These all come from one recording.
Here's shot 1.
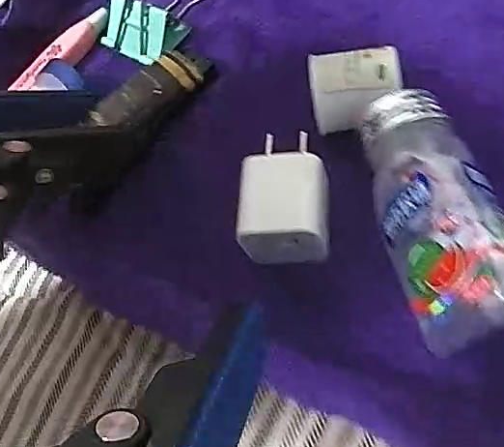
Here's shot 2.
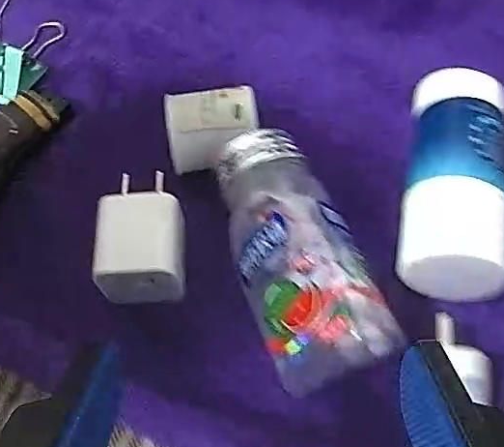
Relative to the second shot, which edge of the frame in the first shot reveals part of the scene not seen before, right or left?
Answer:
Left
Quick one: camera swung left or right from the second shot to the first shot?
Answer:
Left
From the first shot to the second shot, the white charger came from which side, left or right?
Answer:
Right
